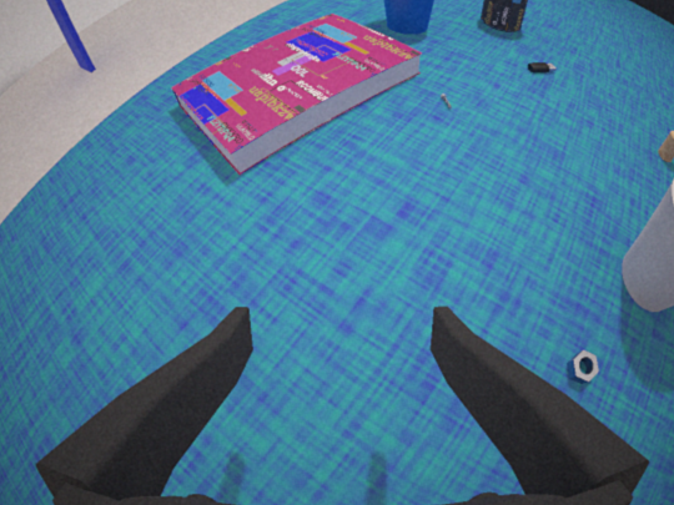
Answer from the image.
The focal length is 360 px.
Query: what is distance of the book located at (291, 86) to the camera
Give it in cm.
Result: About 32.2 cm
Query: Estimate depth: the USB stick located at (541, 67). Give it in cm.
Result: About 35.6 cm
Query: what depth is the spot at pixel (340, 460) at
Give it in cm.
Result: About 19.0 cm
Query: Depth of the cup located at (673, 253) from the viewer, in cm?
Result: About 16.1 cm
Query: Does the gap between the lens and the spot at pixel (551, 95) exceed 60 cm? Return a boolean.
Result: False
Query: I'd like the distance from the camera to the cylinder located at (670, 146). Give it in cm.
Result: About 26.7 cm
